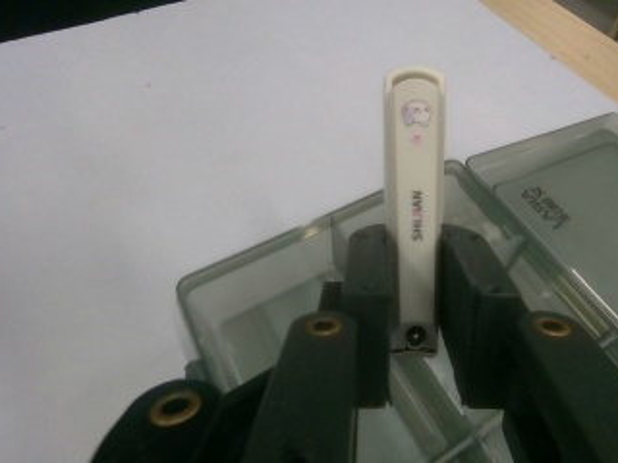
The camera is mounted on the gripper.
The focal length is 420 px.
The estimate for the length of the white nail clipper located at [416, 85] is 2.3 in.
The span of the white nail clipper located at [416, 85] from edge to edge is 0.4 in.
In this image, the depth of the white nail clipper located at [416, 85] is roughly 3.3 in.
